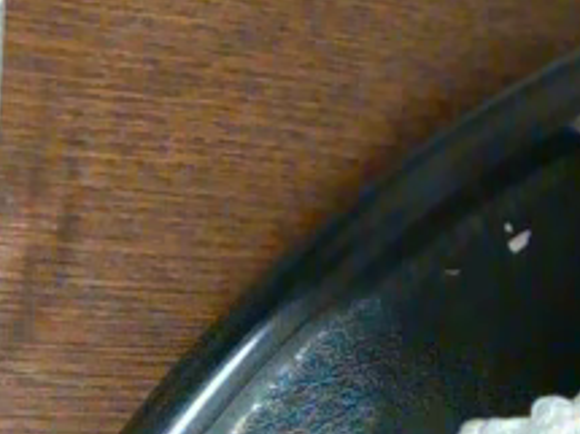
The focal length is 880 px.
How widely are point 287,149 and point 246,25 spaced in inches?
0.82

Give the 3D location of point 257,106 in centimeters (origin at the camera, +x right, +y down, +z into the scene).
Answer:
(-0.5, -1.8, 14.3)

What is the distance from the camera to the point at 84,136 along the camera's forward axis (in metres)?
0.14

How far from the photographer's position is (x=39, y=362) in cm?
14.2

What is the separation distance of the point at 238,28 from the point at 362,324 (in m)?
0.05

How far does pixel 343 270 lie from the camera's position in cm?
13.6

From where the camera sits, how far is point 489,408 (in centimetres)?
14.5

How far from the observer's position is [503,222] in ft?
0.47

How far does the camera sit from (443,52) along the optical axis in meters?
0.14

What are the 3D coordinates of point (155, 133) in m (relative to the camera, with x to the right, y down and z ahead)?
(-0.021, -0.013, 0.141)

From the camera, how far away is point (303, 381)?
141 millimetres

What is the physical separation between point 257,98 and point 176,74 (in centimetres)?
1.3

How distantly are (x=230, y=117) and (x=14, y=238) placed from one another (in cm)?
3.8

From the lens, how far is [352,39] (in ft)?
0.47

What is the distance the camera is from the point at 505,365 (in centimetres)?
14.5

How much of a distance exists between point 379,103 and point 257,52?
0.02 m

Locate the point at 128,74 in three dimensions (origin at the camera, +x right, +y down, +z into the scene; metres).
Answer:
(-0.025, -0.022, 0.140)
